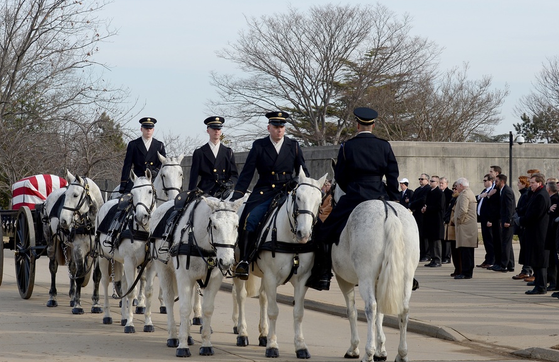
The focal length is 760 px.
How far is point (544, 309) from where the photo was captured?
1170 cm

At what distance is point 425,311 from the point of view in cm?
1167

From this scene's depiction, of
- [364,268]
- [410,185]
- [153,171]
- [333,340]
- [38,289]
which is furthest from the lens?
[410,185]

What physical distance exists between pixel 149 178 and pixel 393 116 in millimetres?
35803

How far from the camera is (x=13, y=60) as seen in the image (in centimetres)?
2970

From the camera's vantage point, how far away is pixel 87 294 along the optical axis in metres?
14.4

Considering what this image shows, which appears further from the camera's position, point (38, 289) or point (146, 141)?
point (38, 289)

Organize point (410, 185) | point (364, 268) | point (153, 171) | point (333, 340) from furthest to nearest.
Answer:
point (410, 185), point (153, 171), point (333, 340), point (364, 268)

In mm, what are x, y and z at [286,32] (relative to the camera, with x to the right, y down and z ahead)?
(393, -8807, 45225)

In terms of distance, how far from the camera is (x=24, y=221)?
14118 millimetres

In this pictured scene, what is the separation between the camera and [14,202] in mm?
15228

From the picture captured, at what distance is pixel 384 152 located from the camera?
8.57 m

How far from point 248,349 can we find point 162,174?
304 cm

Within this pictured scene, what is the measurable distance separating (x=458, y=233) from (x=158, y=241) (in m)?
8.34

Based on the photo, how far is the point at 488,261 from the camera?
705 inches

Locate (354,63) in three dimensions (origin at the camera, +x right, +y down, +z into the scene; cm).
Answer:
(454, -708, 4591)

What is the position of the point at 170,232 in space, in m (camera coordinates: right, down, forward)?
(-1.30, 0.61, 9.03)

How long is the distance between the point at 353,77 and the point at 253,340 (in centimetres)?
3804

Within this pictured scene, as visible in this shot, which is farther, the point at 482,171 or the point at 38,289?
the point at 482,171

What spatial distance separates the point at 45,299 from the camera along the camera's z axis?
1363cm

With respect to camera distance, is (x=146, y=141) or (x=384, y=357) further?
(x=146, y=141)

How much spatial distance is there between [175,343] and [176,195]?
2030 millimetres

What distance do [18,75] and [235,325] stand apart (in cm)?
2354
